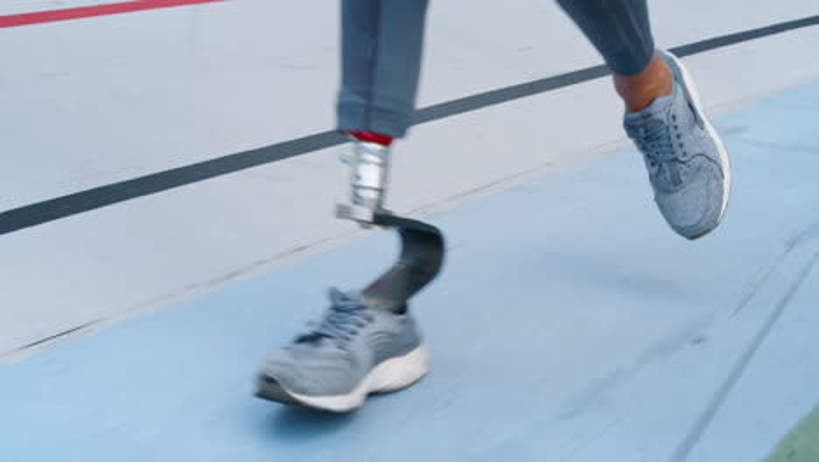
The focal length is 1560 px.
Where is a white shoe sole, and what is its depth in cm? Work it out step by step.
Position in the image: (711, 132)
Endpoints: (665, 51), (723, 216)
Apparent size = √((723 - 665)² + (216 - 51)²) = 175 px
True size ≈ 23.2 cm
Distance from the camera = focal length · true size / apparent size = 1560 · 23.2 / 175 = 206.8 cm
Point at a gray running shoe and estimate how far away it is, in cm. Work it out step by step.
Position in the image: (683, 156)
Endpoints: (658, 51), (702, 235)
Apparent size = √((702 - 658)² + (235 - 51)²) = 189 px
True size ≈ 24.8 cm
Distance from the camera = focal length · true size / apparent size = 1560 · 24.8 / 189 = 204.7 cm
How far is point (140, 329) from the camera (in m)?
1.98
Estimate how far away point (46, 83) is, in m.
2.71
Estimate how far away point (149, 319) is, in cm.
201.2
